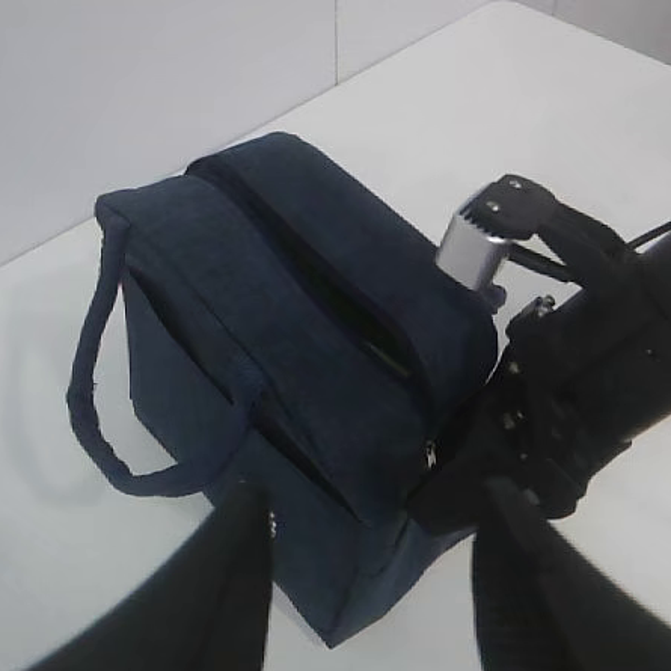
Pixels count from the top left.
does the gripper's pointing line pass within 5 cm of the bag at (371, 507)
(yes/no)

No.

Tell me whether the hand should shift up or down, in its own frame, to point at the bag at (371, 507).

Down.

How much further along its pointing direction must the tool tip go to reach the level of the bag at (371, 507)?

15.6 cm.

